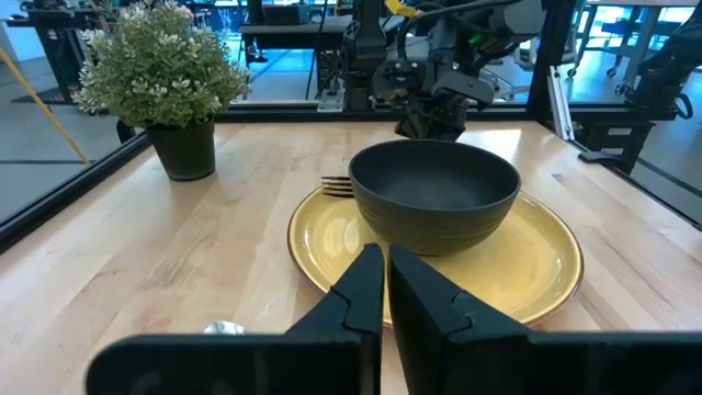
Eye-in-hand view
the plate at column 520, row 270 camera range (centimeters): 31.9
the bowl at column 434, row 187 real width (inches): 5.4
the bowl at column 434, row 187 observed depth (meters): 0.396
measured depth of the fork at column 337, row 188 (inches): 16.7
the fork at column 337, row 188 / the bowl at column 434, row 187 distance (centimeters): 11.4
